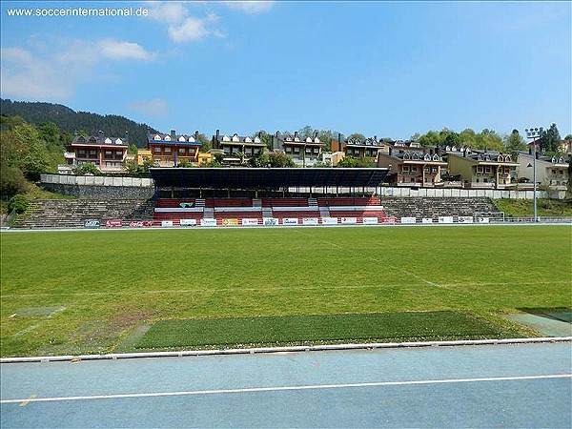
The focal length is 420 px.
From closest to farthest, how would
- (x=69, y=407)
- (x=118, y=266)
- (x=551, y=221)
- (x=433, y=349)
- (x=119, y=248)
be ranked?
(x=69, y=407) → (x=433, y=349) → (x=118, y=266) → (x=119, y=248) → (x=551, y=221)

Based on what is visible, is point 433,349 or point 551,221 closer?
point 433,349

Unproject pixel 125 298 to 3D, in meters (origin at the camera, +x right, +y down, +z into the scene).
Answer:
(-4.82, 2.53, 12.56)

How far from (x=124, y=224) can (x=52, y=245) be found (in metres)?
23.2

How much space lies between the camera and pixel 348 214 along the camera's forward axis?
2253 inches

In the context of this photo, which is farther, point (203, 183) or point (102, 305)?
point (203, 183)

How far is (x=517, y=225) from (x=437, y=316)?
148 ft

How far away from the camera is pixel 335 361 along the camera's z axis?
24.1 feet

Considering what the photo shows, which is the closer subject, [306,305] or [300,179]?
[306,305]

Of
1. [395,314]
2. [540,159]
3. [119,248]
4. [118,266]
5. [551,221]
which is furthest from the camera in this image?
[540,159]

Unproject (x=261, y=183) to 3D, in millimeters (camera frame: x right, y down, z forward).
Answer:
(-3291, -4195, 56625)

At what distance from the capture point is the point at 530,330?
9.10 meters

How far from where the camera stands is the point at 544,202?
6312 cm

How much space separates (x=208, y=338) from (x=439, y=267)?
1221cm

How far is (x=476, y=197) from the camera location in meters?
62.6

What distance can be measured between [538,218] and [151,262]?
173 ft

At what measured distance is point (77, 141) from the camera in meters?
78.2

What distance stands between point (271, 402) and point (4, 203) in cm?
5765

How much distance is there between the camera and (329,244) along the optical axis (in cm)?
2764

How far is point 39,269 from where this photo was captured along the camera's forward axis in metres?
18.2

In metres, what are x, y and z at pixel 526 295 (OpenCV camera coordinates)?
(7.28, 2.44, 12.65)

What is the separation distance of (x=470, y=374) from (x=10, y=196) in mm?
61025

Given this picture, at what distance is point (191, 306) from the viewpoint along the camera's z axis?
38.0 ft
